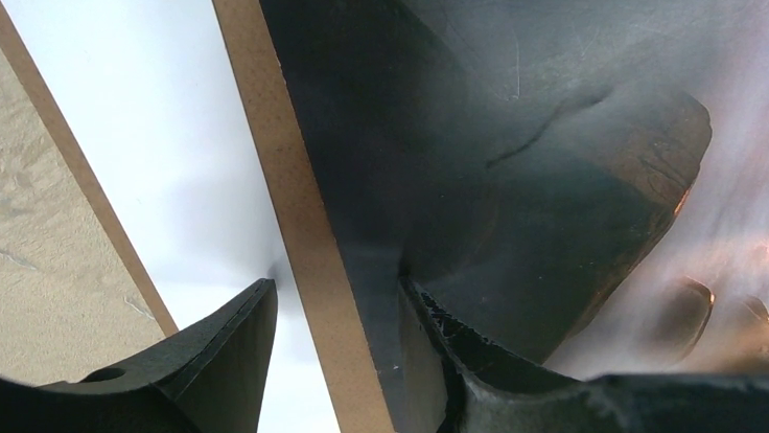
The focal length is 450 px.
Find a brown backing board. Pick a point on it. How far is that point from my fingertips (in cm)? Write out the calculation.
Where the fingertips would meet: at (337, 285), depth ≈ 14.8 cm
Brown backing board: at (309, 241), depth ≈ 14.2 cm
Forward = object depth − fingertip depth = 14.2 − 14.8 = -0.6 cm
Right of the fingertips ≈ -0.8 cm
Down from the fingertips ≈ -1.5 cm
Total distance = √(forward² + right² + down²) = √((-0.6)² + (-0.8)² + (-1.5)²) = 1.8 cm
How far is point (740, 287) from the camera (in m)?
0.145
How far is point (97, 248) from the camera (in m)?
0.151
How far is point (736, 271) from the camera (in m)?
0.141
